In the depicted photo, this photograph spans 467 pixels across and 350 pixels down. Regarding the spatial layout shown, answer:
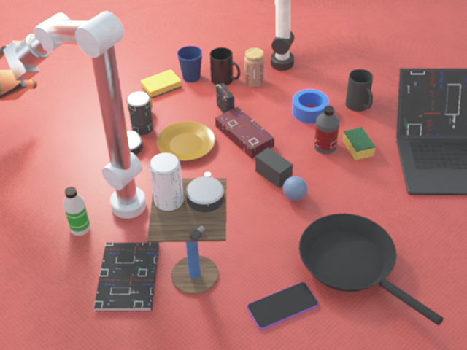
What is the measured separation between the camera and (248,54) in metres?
2.15

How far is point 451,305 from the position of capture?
1615 millimetres

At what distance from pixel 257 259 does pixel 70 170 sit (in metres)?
0.63

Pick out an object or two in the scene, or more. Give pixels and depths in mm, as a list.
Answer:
- pan (354, 257): 1718 mm
- sponge (358, 143): 1966 mm

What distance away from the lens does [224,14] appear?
2543mm

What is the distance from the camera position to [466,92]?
1983mm

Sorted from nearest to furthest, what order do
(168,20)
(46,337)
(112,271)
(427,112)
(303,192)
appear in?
(46,337), (112,271), (303,192), (427,112), (168,20)

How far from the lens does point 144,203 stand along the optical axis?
1.83 m

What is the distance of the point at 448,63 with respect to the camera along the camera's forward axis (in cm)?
229.8

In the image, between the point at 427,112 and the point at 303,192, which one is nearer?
the point at 303,192

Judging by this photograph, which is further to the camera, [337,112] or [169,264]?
[337,112]

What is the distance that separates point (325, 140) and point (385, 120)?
0.26 metres

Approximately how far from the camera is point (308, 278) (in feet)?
5.51

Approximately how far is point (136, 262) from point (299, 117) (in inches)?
27.99

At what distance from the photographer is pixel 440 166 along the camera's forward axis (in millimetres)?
1930

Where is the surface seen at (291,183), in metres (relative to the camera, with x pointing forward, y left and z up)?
(1.823, -0.156, -0.023)

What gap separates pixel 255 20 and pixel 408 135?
798 millimetres

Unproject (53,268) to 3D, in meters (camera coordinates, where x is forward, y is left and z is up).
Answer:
(1.714, 0.453, -0.236)
